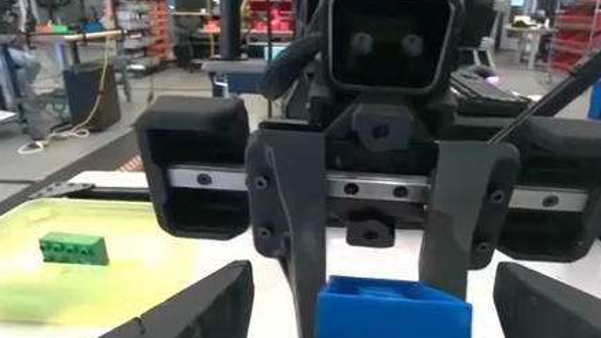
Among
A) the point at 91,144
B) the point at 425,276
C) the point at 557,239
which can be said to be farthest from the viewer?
the point at 91,144

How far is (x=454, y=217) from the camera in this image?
0.464 ft

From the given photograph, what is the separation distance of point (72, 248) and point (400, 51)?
0.416m

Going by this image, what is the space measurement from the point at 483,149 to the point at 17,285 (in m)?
0.398

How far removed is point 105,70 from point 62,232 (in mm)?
3725

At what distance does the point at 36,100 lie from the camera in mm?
3895

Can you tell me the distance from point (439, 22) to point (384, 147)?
0.160 feet

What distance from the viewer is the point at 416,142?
0.570 feet

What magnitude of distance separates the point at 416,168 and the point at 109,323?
32.8cm

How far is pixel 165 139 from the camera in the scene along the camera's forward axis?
6.97 inches

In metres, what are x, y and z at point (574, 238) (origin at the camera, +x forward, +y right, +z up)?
(0.178, 0.116, -0.029)

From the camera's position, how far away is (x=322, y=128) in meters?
0.171

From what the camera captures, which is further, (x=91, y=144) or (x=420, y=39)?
(x=91, y=144)

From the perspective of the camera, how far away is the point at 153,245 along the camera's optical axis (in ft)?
1.596

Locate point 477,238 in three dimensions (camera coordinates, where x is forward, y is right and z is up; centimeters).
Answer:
(15.2, 6.3, -2.5)

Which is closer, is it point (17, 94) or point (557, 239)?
point (557, 239)

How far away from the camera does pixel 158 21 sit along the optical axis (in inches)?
197.12

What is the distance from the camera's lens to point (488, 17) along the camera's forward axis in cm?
16.3

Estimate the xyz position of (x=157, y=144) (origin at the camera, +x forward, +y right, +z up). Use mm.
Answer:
(176, -54, 9)

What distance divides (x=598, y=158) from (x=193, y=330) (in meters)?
0.167

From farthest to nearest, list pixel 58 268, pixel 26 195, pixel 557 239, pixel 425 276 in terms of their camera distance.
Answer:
pixel 26 195 > pixel 58 268 > pixel 557 239 > pixel 425 276

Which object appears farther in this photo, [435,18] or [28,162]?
[28,162]

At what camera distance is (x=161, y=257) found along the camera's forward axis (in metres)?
0.480
